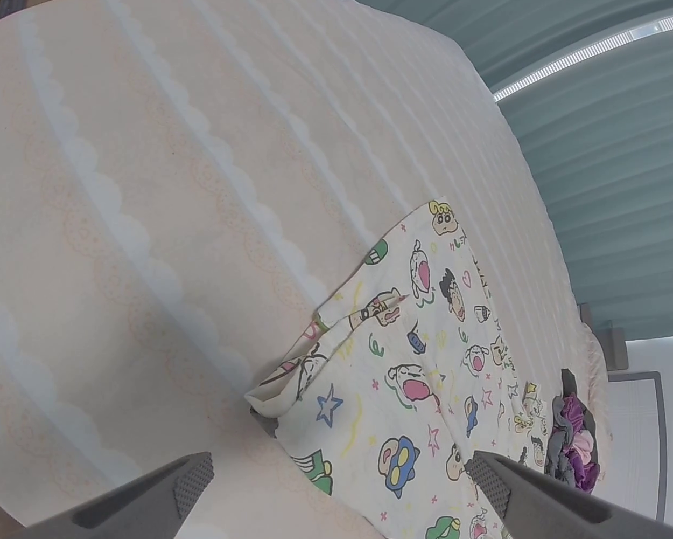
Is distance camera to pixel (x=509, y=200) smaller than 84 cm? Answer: Yes.
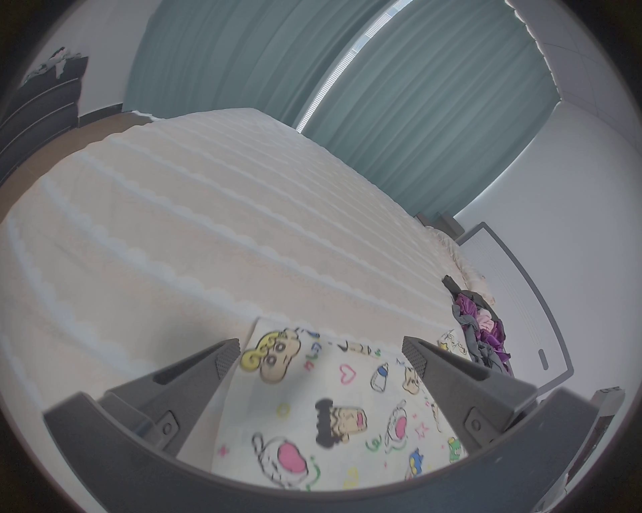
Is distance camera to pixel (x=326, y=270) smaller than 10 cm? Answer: No.
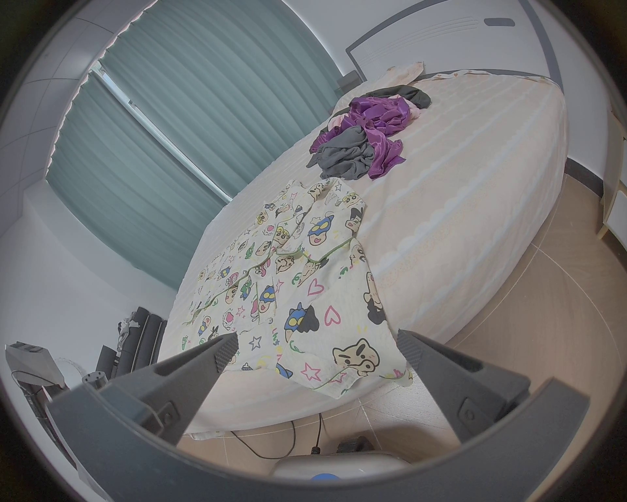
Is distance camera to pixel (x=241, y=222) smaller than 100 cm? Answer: Yes.
